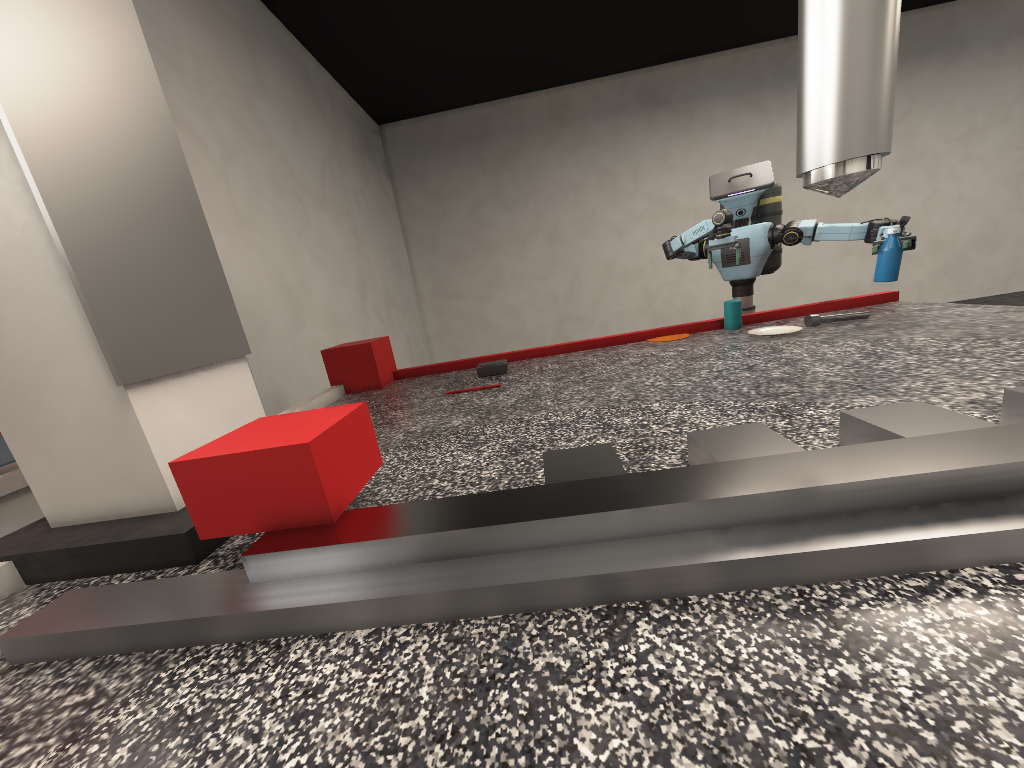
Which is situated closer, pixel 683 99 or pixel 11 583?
pixel 11 583

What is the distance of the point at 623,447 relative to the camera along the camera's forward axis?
0.771 metres

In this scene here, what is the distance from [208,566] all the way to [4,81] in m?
0.755

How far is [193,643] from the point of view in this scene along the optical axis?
453 mm

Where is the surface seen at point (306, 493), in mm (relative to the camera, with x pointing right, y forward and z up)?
(-276, 510, -147)

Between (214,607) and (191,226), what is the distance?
761 mm

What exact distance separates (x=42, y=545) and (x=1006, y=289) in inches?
345.87

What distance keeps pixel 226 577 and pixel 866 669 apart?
2.299 ft

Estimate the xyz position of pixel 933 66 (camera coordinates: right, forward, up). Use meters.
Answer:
(5.003, 4.513, 3.769)

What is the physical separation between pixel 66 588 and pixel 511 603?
2.482 ft

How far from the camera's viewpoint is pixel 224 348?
2.744 feet

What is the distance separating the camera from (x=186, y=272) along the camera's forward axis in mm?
772

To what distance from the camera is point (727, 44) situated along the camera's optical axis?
4.438 meters

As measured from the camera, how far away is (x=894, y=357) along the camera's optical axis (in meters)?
1.015

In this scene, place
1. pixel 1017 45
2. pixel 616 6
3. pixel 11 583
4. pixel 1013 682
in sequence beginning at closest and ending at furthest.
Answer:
1. pixel 1013 682
2. pixel 11 583
3. pixel 616 6
4. pixel 1017 45

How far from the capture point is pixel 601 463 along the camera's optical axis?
59.7 centimetres

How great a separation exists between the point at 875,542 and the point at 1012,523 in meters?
0.133

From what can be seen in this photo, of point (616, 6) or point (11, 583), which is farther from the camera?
point (616, 6)

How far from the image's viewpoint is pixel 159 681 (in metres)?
0.415

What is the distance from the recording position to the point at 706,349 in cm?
145.0

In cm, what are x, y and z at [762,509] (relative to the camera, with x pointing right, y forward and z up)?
(28.5, 43.2, -14.3)

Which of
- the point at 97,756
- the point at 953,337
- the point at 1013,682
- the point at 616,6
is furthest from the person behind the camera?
the point at 616,6
